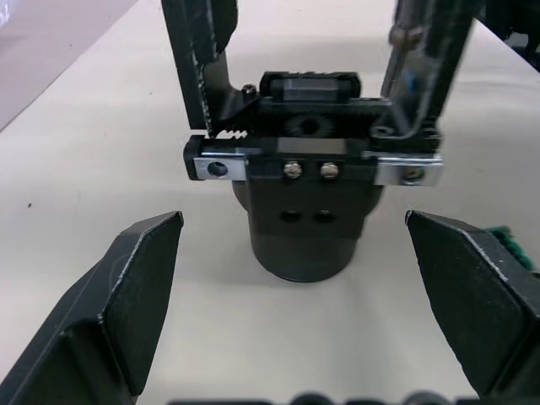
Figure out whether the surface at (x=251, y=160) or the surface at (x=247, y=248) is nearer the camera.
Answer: The surface at (x=251, y=160).
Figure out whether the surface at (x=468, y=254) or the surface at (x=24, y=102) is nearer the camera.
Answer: The surface at (x=468, y=254).
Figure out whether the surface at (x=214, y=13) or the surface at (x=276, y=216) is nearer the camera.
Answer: The surface at (x=214, y=13).
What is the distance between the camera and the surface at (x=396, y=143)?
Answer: 89 millimeters.
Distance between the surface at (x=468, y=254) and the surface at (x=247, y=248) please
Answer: 89 millimeters.
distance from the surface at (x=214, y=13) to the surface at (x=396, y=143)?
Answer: 56 millimeters.
